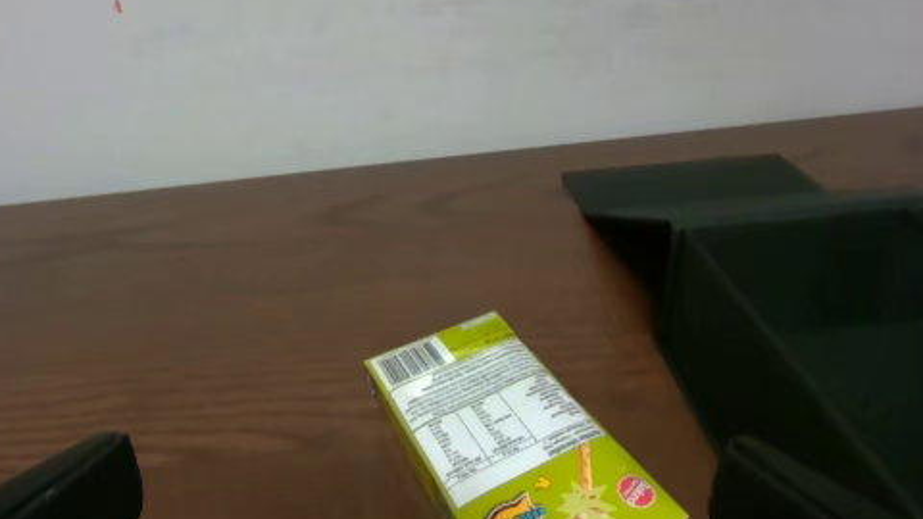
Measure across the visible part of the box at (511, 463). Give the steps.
Actual size: about 7.8 cm
Endpoints: (437, 505), (594, 419)
Apparent size = sqrt((594 - 437)^2 + (505 - 419)^2) = 179 px
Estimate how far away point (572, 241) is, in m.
0.46
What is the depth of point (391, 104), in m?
0.59
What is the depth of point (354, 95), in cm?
58.3
